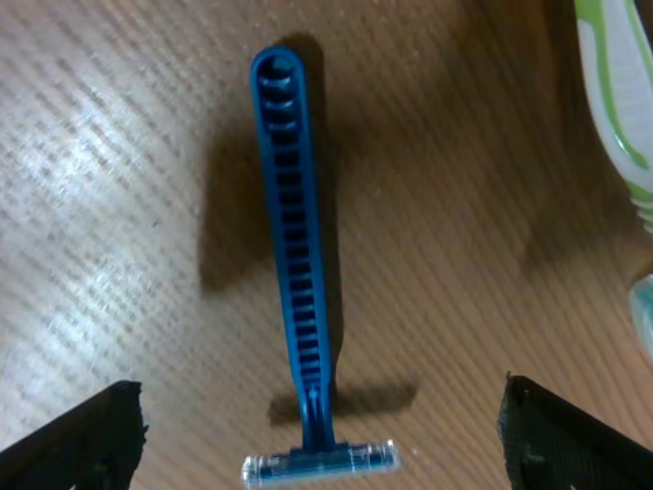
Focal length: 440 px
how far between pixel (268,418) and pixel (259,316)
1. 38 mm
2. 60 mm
1. 38 mm
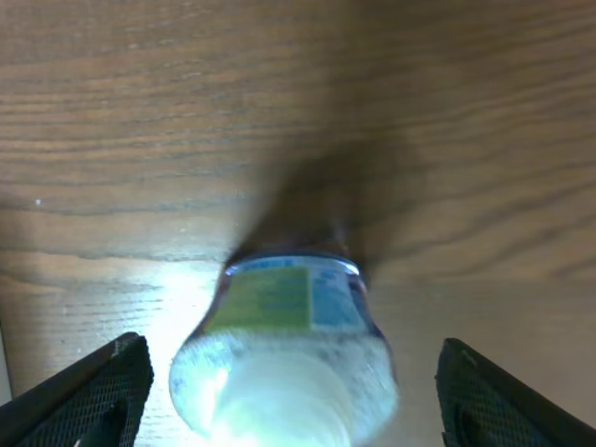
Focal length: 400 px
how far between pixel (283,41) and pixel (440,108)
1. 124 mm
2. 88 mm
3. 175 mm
2. 88 mm
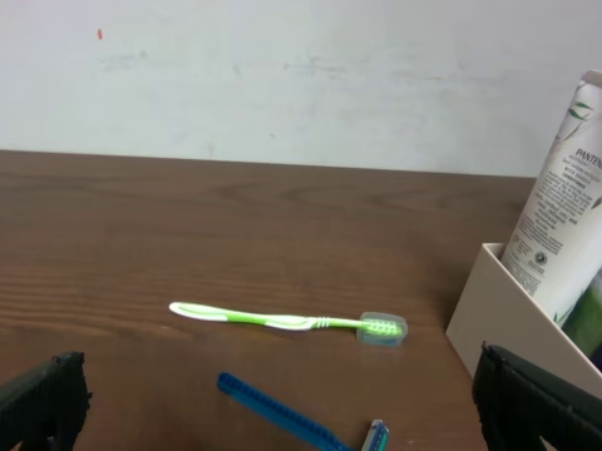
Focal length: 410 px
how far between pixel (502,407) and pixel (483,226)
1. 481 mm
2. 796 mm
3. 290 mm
1. 481 mm
